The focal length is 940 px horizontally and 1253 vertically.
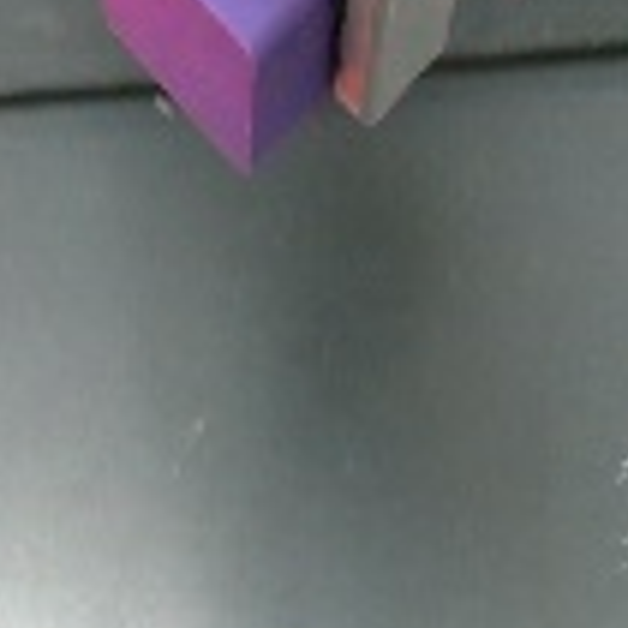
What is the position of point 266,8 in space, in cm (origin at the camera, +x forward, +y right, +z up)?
(12.1, -0.6, 3.0)

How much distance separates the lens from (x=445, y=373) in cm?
28.7

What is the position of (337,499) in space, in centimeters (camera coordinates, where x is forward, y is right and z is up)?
(27.0, 0.6, -3.8)

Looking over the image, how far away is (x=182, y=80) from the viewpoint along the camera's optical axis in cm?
13.3

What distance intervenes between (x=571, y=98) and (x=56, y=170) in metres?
0.18

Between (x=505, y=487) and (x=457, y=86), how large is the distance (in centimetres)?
10.6

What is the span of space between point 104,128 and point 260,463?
0.10 meters

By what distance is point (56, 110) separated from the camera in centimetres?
30.6

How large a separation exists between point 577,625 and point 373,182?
0.376ft

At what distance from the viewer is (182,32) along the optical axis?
5.02 inches

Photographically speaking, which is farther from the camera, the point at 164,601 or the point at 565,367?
the point at 565,367

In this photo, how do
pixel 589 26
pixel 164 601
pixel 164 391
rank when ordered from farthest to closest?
pixel 589 26 → pixel 164 391 → pixel 164 601

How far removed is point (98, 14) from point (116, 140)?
0.03 m

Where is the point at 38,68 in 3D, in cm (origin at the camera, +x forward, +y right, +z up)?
(29.6, -9.0, 6.0)

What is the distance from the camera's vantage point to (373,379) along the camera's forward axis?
0.28 metres

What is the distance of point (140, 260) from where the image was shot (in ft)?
0.95

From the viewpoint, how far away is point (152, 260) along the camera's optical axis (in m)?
0.29

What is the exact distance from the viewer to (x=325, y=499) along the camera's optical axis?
0.885 feet

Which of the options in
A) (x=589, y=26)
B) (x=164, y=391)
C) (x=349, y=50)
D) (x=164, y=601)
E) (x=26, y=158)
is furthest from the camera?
(x=589, y=26)

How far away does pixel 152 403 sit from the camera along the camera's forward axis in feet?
0.90

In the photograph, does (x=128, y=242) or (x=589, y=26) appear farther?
(x=589, y=26)
